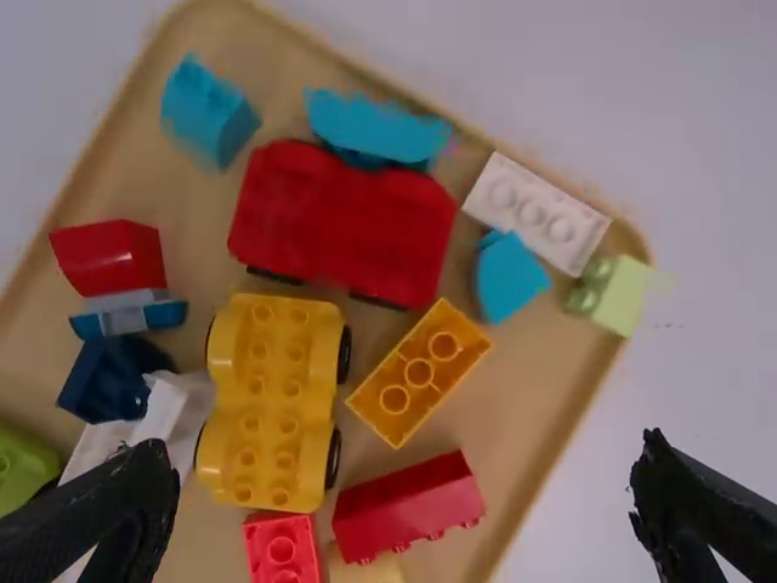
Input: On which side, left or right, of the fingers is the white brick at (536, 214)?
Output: Right
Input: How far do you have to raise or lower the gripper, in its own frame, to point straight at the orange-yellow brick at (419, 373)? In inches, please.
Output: Down: 2.1 in
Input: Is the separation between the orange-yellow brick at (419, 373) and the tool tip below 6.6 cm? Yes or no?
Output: No
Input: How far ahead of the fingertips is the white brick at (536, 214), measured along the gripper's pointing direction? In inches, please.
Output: Roughly 5.9 in
